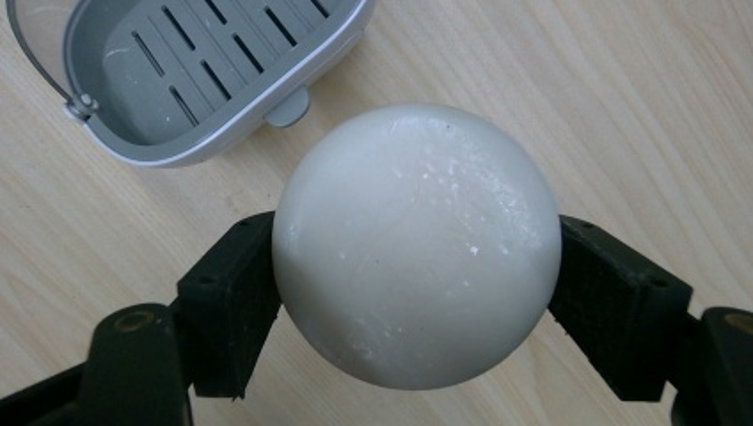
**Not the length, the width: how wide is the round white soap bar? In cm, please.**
5.8 cm

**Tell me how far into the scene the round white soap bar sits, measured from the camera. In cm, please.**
7.1 cm

